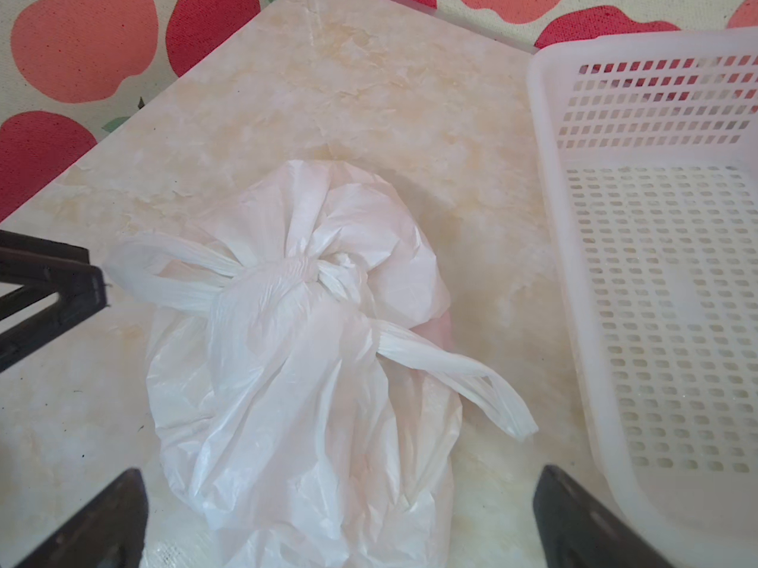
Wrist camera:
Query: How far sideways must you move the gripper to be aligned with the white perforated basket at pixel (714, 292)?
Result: Should be 12.5 in right.
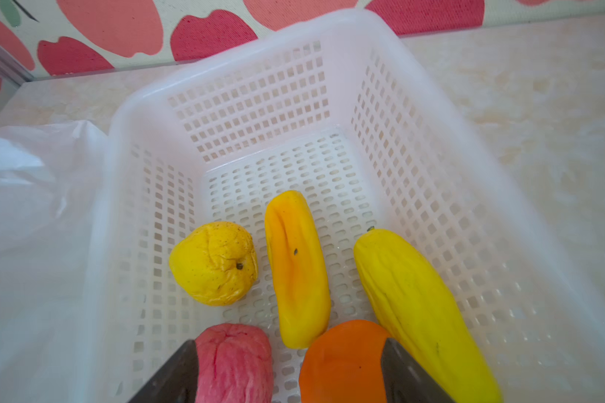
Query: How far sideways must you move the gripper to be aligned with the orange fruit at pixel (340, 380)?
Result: Should be 1.2 in right.
